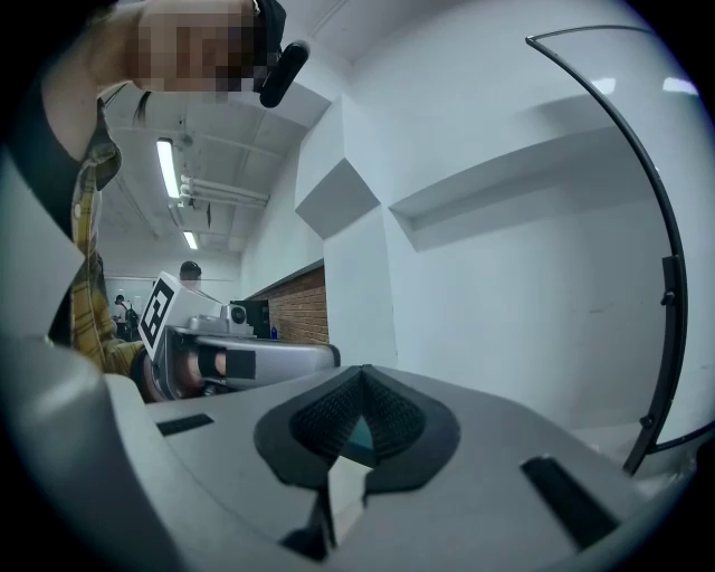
1. What depth does the camera see pixel (474, 381) at (feet)? Tell me briefly.
From the lens, pixel (474, 381) is about 1.5 ft away.
2. Is pixel (438, 329) less than 0.97 ft away from where the picture was taken?
no
3. Could you estimate how far pixel (254, 177) is from the camera (feet)? Tell me briefly.
Along the camera's viewing axis, pixel (254, 177) is 6.4 ft out.
